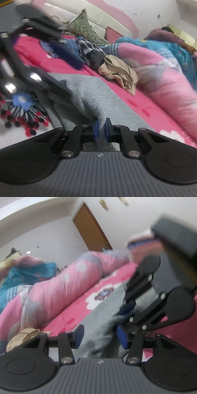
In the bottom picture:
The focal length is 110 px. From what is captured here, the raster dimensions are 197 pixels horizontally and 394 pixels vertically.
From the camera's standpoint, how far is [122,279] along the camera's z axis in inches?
26.84

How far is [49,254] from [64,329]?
245.0 cm

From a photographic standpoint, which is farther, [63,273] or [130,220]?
[130,220]

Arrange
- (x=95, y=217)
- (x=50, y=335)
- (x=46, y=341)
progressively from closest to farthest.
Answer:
(x=46, y=341)
(x=50, y=335)
(x=95, y=217)

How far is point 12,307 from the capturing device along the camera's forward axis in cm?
50.4

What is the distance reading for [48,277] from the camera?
0.776 metres

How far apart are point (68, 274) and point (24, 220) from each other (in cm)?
270.2

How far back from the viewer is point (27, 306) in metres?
0.535

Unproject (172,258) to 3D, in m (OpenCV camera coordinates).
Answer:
(0.100, -0.052, 0.124)

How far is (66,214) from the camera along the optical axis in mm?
2415

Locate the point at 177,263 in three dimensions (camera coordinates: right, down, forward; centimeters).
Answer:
(10.3, -4.3, 11.6)

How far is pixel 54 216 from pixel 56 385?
10.821 ft

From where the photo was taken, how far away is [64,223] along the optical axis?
95.95 inches

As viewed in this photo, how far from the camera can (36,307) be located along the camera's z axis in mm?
555

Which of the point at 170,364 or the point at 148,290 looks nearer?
the point at 170,364

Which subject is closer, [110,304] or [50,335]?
[110,304]

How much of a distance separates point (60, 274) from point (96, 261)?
0.315 m

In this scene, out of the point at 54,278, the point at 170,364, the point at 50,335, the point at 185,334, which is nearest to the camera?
the point at 170,364

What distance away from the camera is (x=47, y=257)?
7.746ft

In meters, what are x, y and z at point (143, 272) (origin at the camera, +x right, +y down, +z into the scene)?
(0.073, -0.038, 0.170)

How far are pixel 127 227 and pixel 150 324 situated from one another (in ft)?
6.092

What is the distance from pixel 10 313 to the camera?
487mm

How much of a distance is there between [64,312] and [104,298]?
0.253 m
